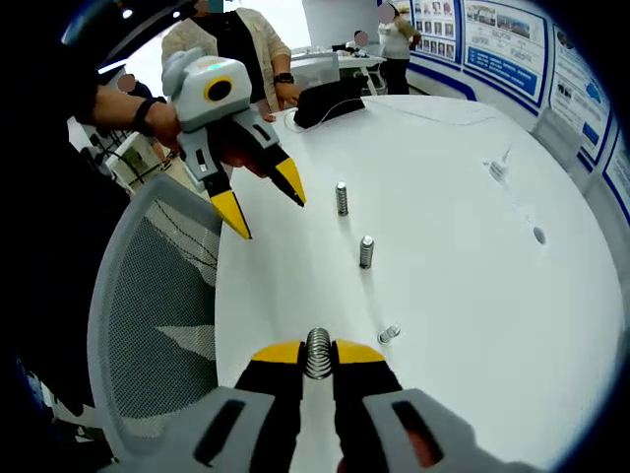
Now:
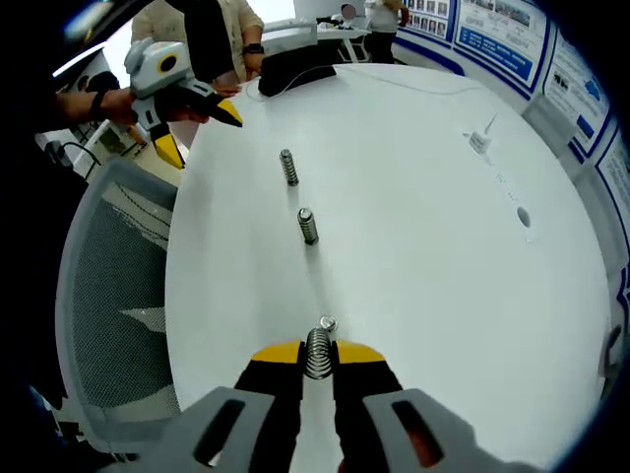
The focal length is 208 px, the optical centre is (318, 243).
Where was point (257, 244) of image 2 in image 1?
[313, 268]
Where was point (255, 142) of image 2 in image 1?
[299, 172]
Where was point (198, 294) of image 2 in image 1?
[252, 313]
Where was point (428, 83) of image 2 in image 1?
[447, 113]
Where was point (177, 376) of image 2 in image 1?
hidden
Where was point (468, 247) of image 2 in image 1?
[493, 267]
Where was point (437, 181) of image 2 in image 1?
[465, 210]
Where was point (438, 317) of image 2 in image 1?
[472, 328]
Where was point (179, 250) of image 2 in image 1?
[230, 271]
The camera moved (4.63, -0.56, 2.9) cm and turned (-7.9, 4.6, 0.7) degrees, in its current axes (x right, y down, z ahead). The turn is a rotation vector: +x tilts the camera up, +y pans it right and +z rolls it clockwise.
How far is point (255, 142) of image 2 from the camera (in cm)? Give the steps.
Same point in image 1: (299, 172)
Lens distortion: too large to triangulate
Depth ≈ 33.7 cm
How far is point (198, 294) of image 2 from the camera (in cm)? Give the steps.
Same point in image 1: (252, 313)
Lens distortion: too large to triangulate
Depth ≈ 22.6 cm
